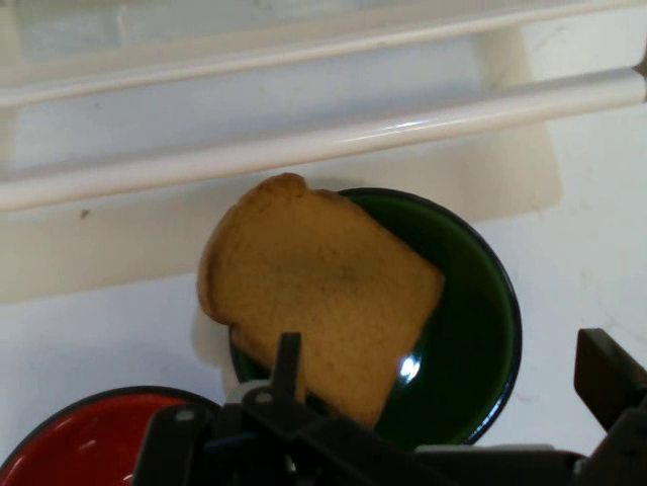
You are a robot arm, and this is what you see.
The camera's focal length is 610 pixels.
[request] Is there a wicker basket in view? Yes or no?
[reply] No.
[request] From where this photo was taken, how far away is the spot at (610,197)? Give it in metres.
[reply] 0.407 m.
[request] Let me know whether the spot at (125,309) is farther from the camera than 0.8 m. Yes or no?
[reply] No.
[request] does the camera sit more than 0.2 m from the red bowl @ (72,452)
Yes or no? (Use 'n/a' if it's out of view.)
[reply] Yes.
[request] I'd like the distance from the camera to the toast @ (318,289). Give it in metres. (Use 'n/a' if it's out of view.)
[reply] 0.327 m.
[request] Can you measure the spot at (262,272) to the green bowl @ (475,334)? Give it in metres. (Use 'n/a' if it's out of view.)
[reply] 0.122 m.
